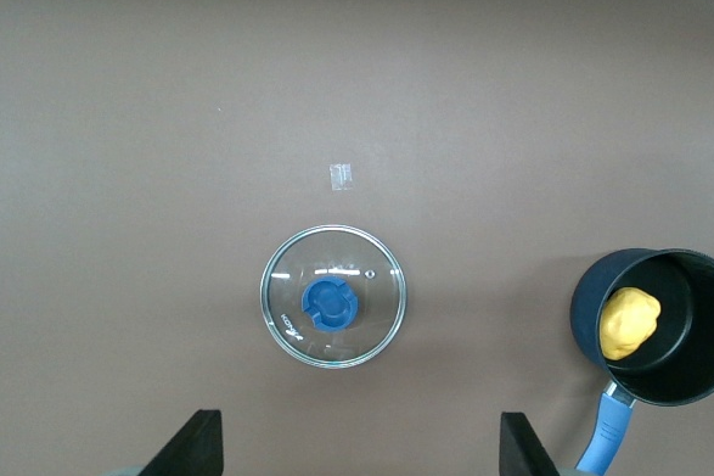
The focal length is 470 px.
What advance is still needed to bring the fingertips level with the blue knob?
=> 344 mm
What advance is still needed to bring the fingertips level with the blue handle at pixel (614, 413)?
=> 326 mm
need to line the fingers up with the blue handle at pixel (614, 413), which way, left or right?
=> right
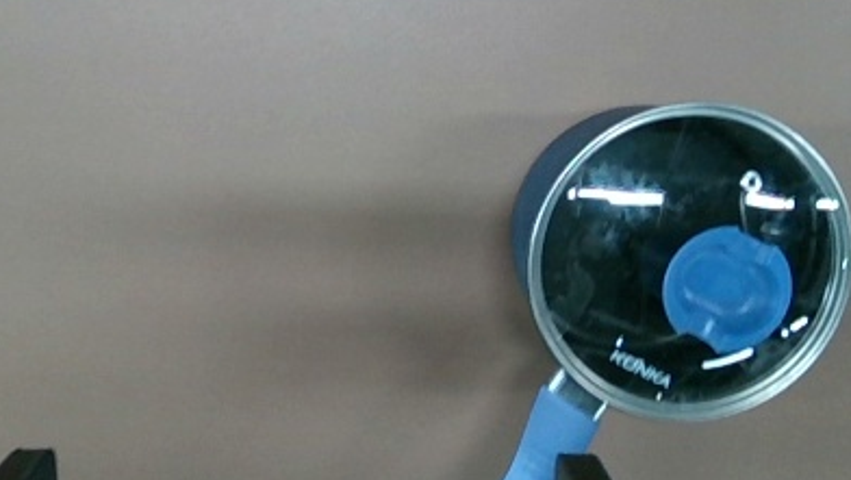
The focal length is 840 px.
What advance is still needed to bring the fingertips level with the blue handle?
=> 282 mm
What advance is still needed to bring the fingertips level with the lid?
=> 275 mm
need to line the fingers up with the blue handle, which way, left or right?
=> right
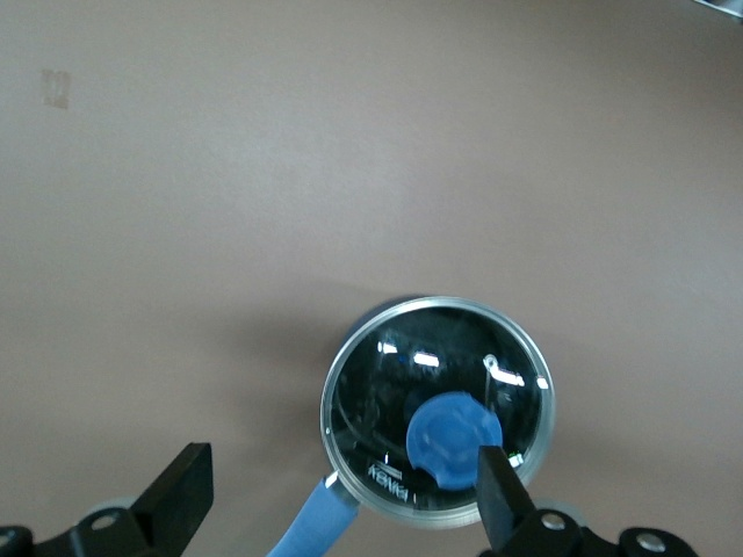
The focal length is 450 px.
What advance is still needed to bring the fingertips level with the lid at pixel (447, 359)?
=> 214 mm
What advance is still needed to bring the fingertips level with the blue handle at pixel (326, 515)?
=> 155 mm
need to line the fingers up with the lid at pixel (447, 359), which way, left or right?
=> right
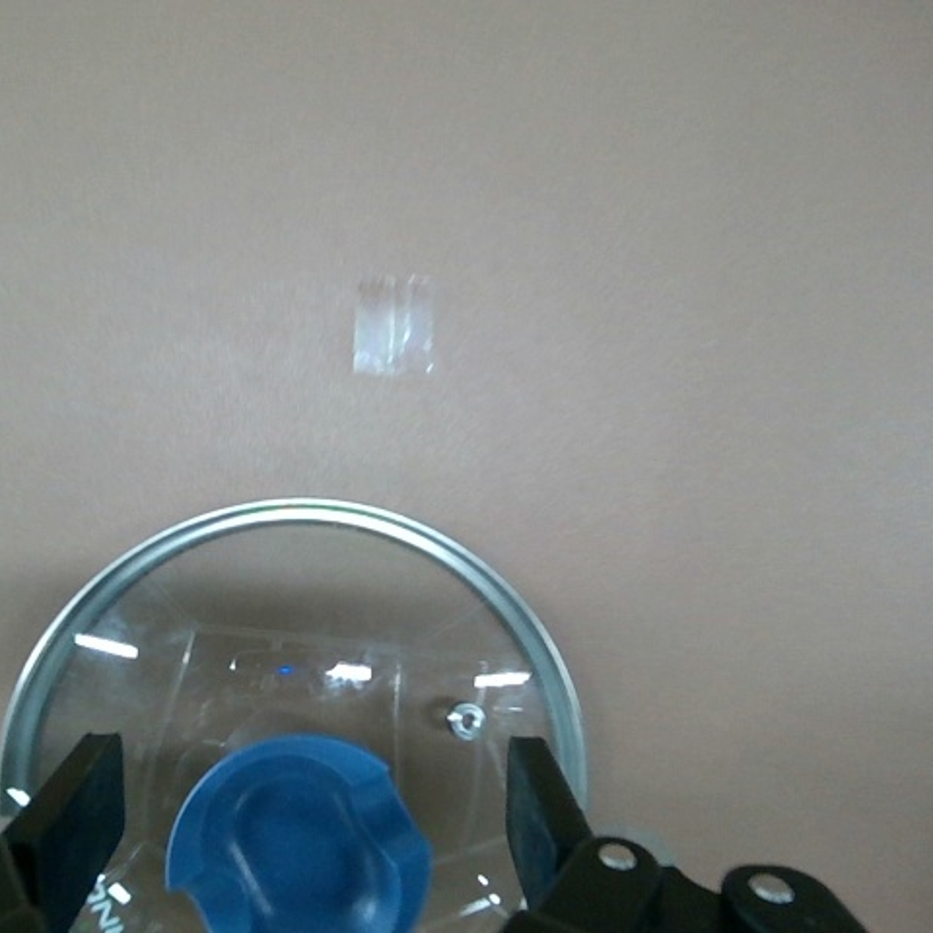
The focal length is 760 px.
What advance is still needed to bring the fingertips level with the lid at pixel (265, 621)?
=> 62 mm
need to line the fingers up with the lid at pixel (265, 621), which way, left or right?
=> left
